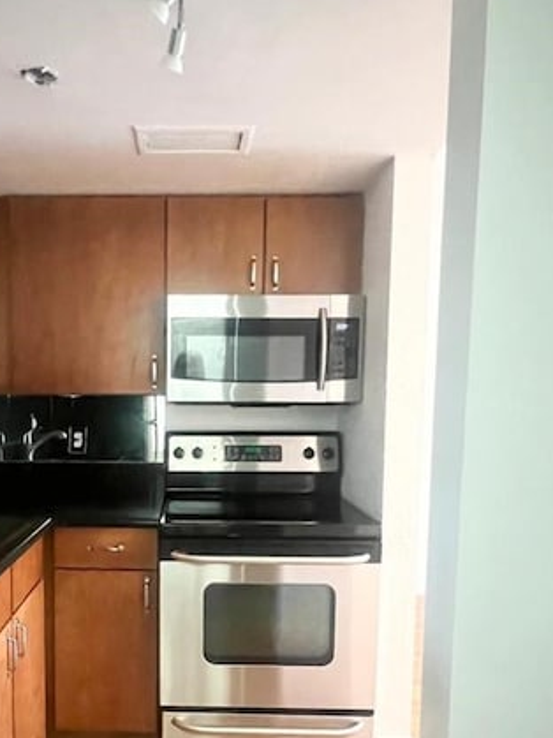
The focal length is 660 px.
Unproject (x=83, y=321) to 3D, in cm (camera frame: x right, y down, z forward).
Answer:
(-81, -19, 271)

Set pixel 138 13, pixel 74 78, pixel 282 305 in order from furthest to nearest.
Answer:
pixel 282 305
pixel 74 78
pixel 138 13

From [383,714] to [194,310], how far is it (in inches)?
65.9

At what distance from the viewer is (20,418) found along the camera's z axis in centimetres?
282

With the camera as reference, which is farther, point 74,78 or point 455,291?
point 74,78

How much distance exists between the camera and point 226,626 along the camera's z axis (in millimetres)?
2271

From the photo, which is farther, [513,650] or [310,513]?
[310,513]

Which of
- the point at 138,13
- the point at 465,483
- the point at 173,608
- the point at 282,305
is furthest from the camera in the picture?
the point at 282,305

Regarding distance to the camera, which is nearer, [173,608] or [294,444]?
[173,608]

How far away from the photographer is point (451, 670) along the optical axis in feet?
3.94

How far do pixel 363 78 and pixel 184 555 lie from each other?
1535 millimetres

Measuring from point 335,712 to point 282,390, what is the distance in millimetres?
1210

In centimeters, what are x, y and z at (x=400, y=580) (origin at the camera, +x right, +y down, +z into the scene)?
(44, 77, 240)

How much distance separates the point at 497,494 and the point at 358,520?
127 cm

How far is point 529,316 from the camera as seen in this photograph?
124cm

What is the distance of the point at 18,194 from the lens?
2.68 metres

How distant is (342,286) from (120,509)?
1265mm

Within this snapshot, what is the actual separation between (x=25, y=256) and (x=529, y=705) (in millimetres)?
2357

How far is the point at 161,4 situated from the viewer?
48.0 inches

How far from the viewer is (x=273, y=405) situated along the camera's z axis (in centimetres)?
291

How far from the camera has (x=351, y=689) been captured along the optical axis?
7.54ft

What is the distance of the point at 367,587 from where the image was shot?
2.33 metres

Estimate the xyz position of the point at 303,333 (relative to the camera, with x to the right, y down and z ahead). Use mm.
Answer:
(89, -119, 2647)
